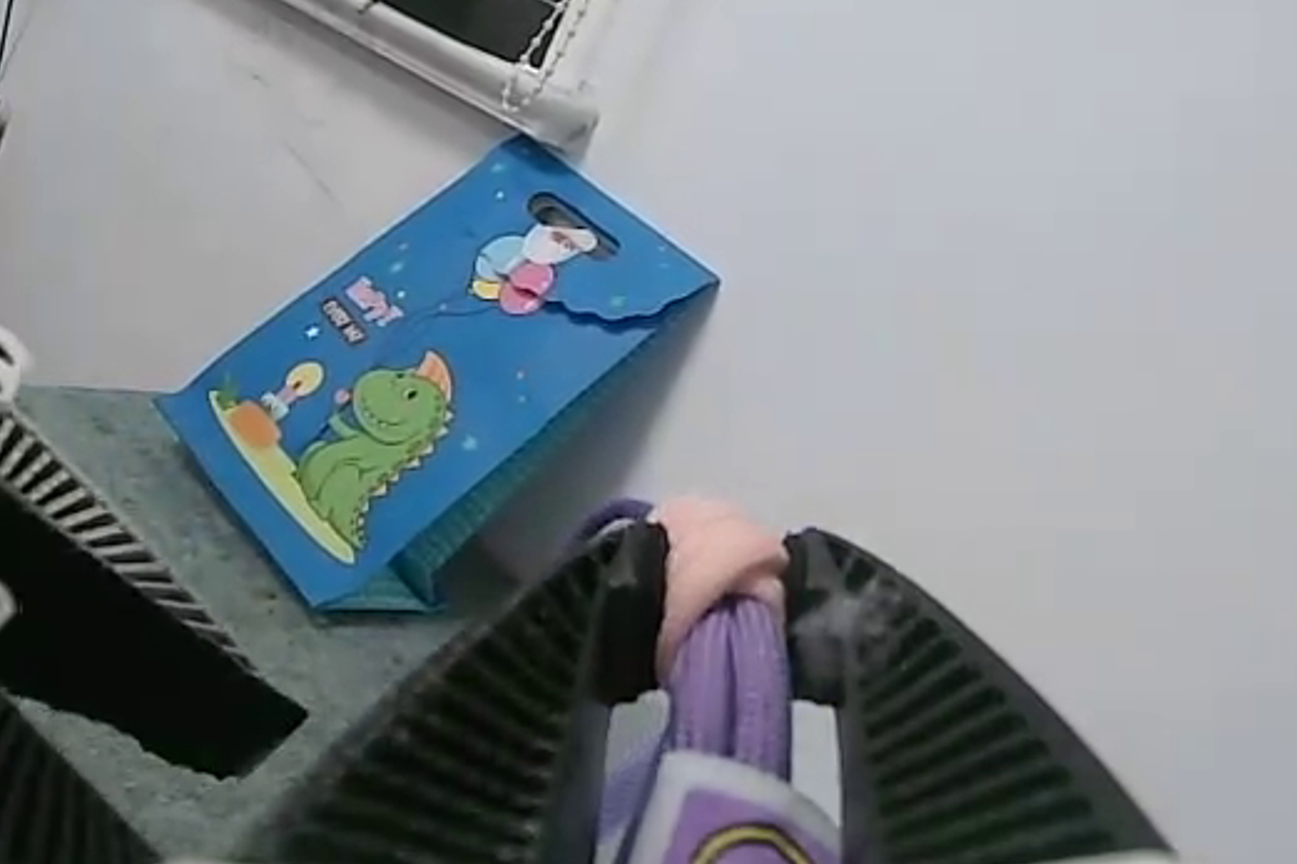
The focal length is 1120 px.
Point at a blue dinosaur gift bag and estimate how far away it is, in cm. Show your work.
Position in the image: (369, 424)
Opposite edges: (253, 535), (656, 235)
Size in the image = √((656 - 253)² + (535 - 235)²) = 502 px
Real size ≈ 25.7 cm
Distance = focal length × real size / size in the image = 1120 × 25.7 / 502 = 57.3 cm
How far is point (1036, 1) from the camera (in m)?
0.54
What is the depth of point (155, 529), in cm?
54.9
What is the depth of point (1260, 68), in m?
0.49
